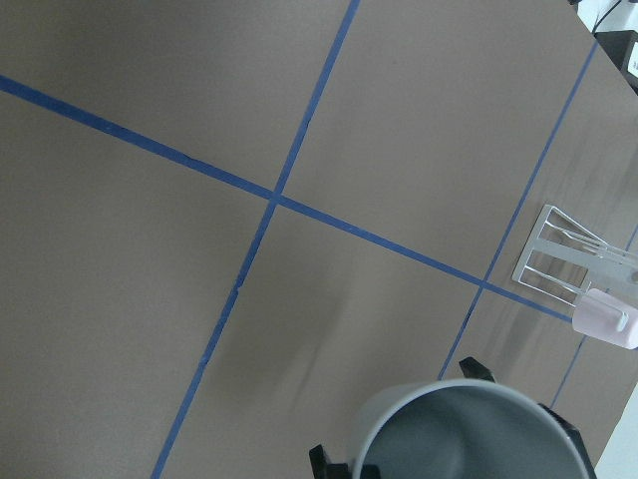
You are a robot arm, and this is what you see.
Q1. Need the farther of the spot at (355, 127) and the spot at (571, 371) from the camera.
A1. The spot at (571, 371).

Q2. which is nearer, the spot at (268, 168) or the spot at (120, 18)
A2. The spot at (120, 18).

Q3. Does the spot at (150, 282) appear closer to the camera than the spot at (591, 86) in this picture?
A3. Yes.

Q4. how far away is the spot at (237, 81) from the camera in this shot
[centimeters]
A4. Around 42.1 cm.

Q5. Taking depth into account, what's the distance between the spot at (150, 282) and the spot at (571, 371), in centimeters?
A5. Around 89.5 cm.

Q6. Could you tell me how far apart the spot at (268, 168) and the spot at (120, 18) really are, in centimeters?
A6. Around 17.7 cm.

